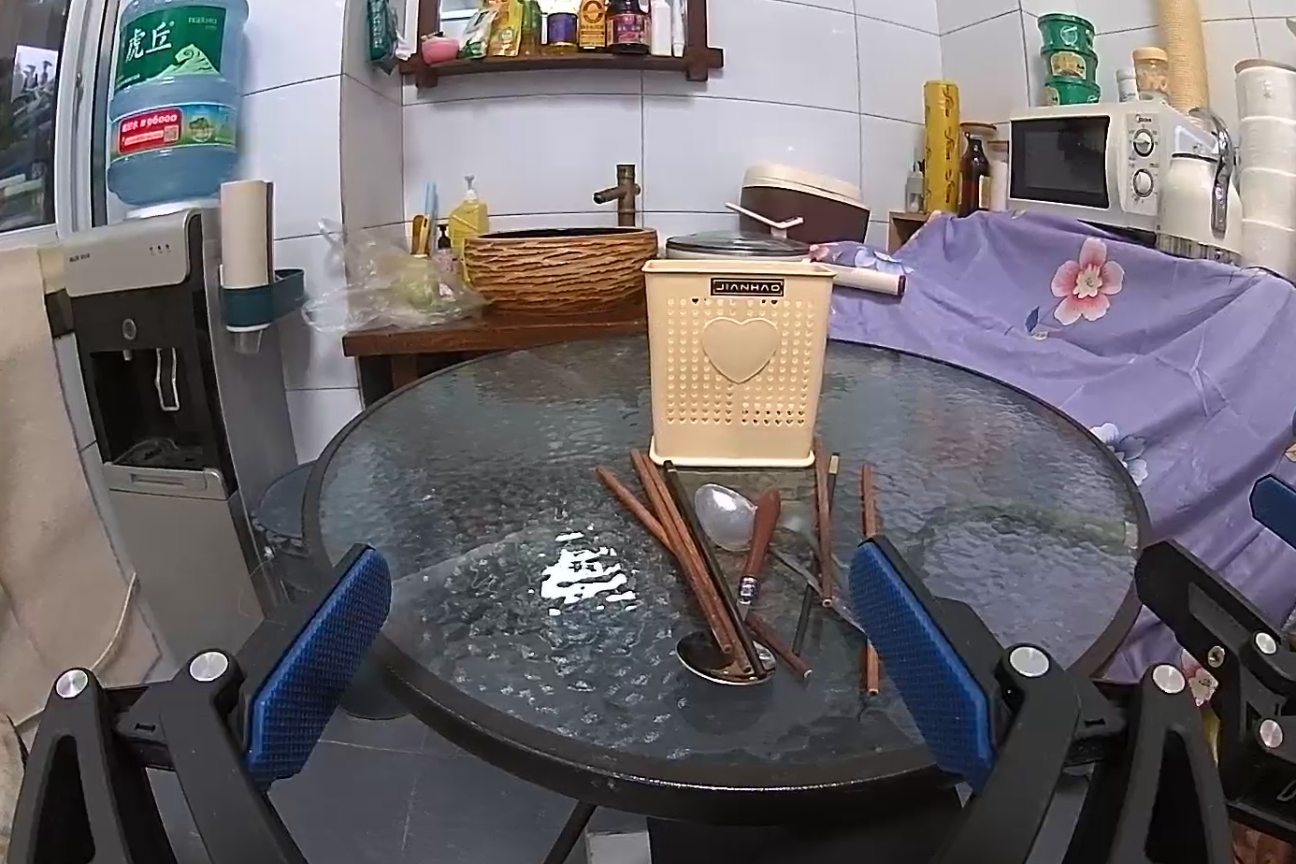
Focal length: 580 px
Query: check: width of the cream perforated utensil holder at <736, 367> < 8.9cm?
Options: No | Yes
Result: No
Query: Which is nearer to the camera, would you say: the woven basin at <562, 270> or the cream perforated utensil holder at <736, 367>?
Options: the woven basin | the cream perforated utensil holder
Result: the cream perforated utensil holder
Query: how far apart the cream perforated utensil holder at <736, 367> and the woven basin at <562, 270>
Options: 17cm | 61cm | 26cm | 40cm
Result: 61cm
